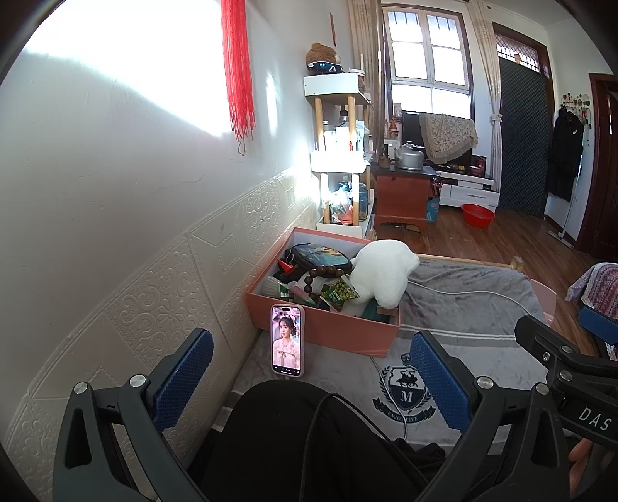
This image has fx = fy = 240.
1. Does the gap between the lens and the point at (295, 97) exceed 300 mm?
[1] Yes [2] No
1
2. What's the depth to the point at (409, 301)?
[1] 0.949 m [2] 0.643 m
2
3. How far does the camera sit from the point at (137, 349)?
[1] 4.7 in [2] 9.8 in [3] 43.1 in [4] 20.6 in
2
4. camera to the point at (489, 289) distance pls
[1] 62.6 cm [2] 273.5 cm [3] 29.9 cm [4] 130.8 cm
1
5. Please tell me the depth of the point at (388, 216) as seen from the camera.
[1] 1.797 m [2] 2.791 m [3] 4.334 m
1
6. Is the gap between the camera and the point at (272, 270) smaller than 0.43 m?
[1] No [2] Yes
1
